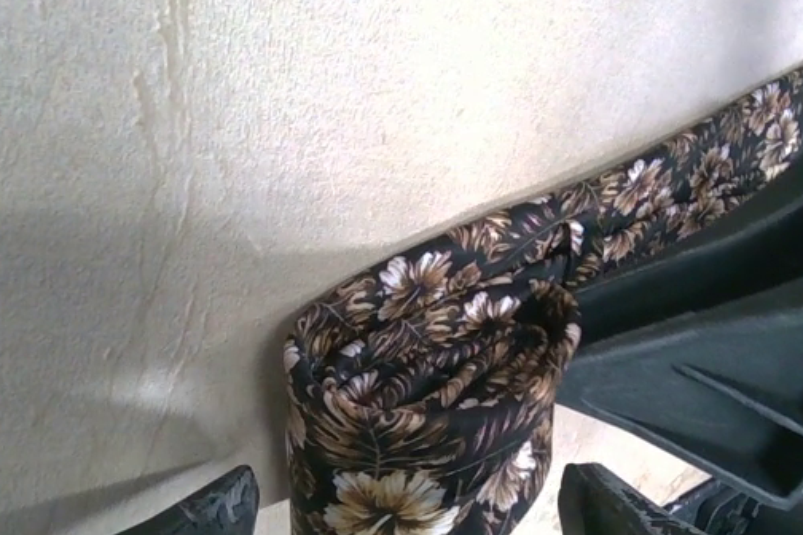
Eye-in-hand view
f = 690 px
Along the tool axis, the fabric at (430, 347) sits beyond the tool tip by 3.5 centimetres.
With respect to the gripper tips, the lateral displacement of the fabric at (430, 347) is 0.1 centimetres to the right.
